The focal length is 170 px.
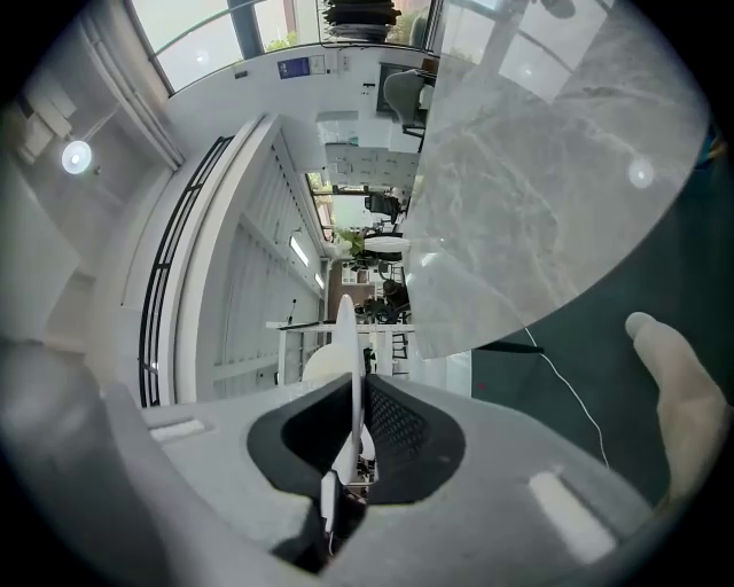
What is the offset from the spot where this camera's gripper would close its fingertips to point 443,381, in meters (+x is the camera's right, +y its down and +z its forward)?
(0.971, 1.031, 1.747)

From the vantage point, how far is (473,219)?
1.058ft

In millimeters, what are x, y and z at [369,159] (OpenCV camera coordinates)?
(118, -2353, 2675)

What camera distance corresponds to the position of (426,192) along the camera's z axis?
56.1cm

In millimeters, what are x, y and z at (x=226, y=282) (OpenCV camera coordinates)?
(-1735, -112, 1876)

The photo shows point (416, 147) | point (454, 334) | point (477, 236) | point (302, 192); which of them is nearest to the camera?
point (477, 236)

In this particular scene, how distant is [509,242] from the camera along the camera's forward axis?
0.228 meters

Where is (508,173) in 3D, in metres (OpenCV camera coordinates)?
(0.241, -0.196, 0.205)

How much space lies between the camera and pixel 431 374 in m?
1.839

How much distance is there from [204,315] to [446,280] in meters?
1.887

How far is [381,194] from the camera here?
3.951 m

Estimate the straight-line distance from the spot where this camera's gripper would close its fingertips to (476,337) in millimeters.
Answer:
321

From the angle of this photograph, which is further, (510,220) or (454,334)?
(454,334)

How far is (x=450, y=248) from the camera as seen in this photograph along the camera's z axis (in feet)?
1.420

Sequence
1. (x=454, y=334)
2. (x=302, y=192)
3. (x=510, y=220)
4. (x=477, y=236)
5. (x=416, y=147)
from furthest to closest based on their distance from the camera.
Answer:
(x=302, y=192) > (x=416, y=147) > (x=454, y=334) > (x=477, y=236) > (x=510, y=220)

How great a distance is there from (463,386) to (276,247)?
11.134 ft

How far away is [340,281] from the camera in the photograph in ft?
17.572

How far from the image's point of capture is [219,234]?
1.405m

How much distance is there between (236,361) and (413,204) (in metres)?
2.727

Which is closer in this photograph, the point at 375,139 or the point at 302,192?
the point at 375,139

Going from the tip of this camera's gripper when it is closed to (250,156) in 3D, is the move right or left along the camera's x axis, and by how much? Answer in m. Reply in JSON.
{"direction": "left", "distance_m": 1.441}

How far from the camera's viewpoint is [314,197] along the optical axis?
4.313 m

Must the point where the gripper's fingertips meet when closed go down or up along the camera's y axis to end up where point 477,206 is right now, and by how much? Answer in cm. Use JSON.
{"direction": "up", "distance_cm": 22.9}

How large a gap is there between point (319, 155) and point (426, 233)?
3575mm

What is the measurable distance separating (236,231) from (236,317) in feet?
3.896

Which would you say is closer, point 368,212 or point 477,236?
point 477,236

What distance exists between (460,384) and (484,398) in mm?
518
